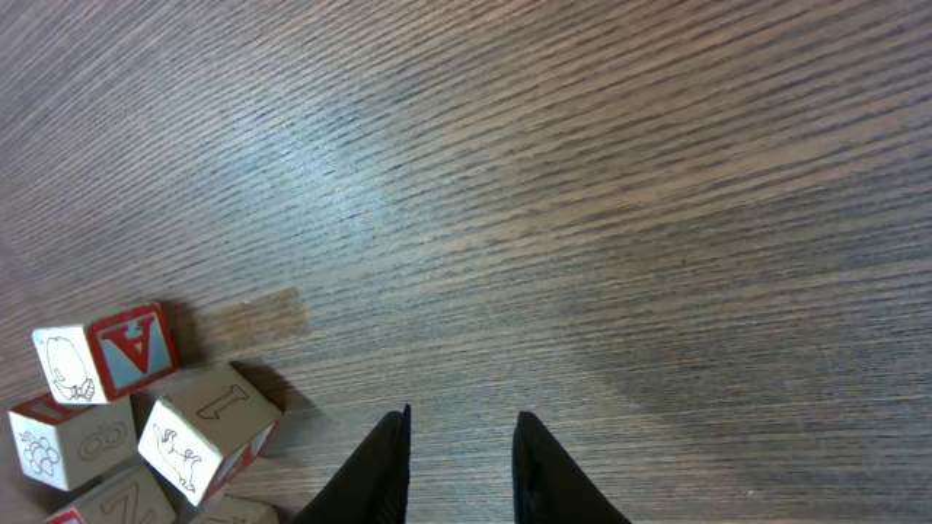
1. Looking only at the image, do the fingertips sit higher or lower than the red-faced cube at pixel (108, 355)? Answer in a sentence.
In the image, the fingertips appear lower than the red-faced cube at pixel (108, 355).
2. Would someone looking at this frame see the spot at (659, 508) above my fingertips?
No.
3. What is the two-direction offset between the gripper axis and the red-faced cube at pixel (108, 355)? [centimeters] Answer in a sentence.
The gripper should go 12.4 cm to the left and 2.7 cm down.
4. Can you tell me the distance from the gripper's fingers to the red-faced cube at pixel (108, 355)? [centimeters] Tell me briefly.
About 14.1 cm straight-line.
